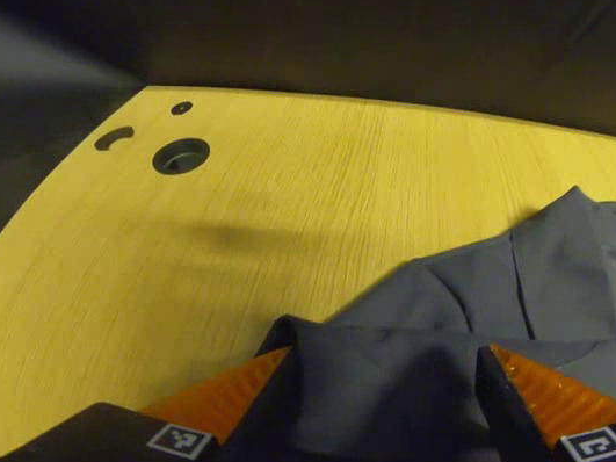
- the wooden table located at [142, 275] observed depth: 24.2 centimetres
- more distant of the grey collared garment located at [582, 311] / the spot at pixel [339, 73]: the spot at pixel [339, 73]
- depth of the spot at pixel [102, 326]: 21.3 centimetres
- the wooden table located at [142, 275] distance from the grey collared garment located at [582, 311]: 29.6 centimetres
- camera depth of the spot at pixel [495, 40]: 23.4 centimetres
